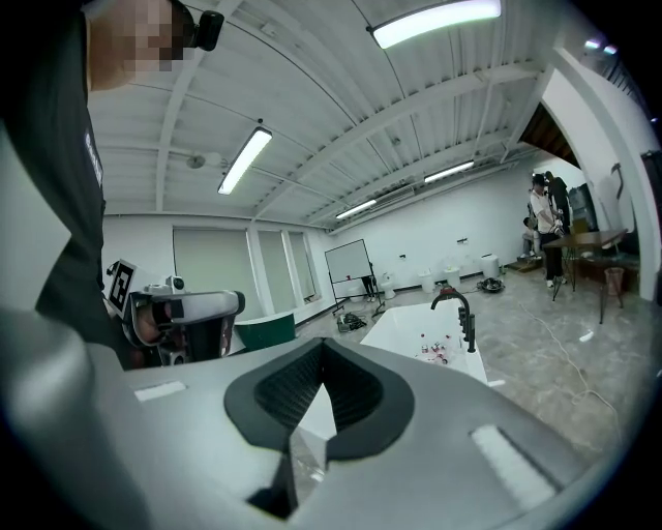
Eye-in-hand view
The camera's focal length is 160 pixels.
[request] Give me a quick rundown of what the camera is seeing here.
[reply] A wide fisheye view of a large white-walled room with a beamed ceiling and strip lights, with gripper jaws in the foreground. Ahead is a white tub with a black faucet and some small red and white bits inside, with a whiteboard on a stand behind it. Someone in dark clothes is close on the left, and more people are near a brown table at the far right.
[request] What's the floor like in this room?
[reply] Shiny grey, marbled-looking floor
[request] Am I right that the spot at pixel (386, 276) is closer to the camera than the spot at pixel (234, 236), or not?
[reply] no
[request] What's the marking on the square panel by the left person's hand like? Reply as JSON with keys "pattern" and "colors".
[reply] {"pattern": "blocky marker-style square", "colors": ["black", "white"]}
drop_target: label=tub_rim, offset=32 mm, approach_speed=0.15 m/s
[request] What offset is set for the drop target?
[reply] 32 mm
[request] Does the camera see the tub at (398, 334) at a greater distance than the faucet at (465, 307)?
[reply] yes
